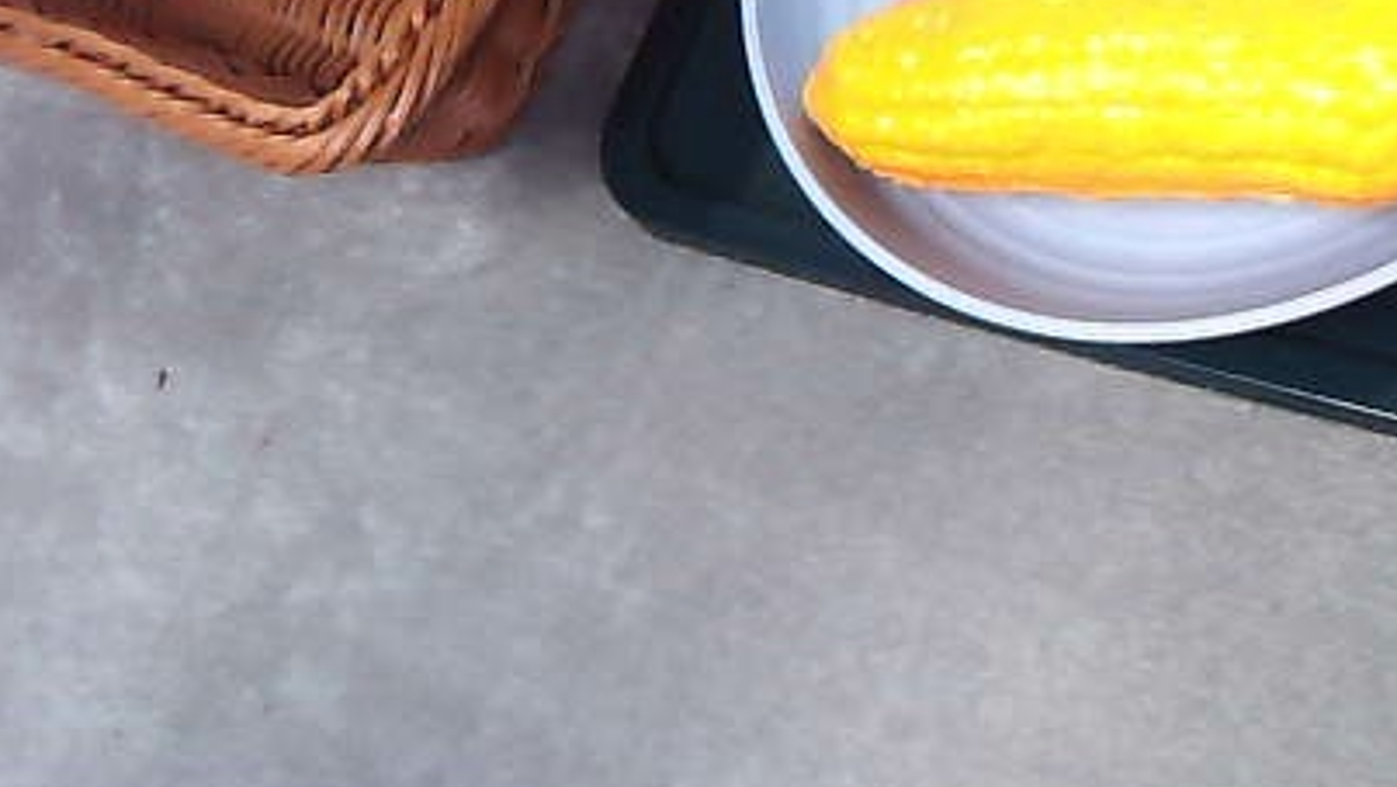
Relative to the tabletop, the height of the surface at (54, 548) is 0 millimetres.
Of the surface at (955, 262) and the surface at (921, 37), the surface at (921, 37) is higher.
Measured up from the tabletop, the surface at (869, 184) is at 18 millimetres.
